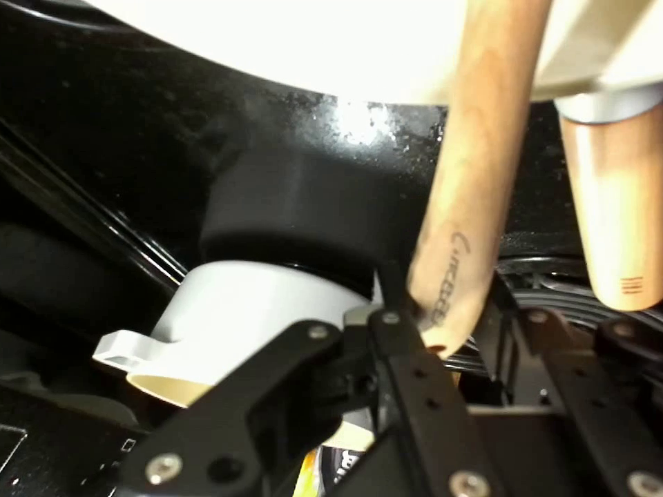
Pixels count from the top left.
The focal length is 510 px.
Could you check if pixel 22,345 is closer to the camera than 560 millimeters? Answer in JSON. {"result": true}
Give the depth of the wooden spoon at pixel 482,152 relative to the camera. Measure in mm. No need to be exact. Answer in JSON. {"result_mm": 129}
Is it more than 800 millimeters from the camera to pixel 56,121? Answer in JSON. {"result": false}
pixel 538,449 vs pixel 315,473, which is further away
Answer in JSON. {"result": "pixel 315,473"}
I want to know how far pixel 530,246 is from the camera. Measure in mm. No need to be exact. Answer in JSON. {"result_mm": 328}
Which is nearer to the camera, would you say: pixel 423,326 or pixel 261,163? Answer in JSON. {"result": "pixel 423,326"}
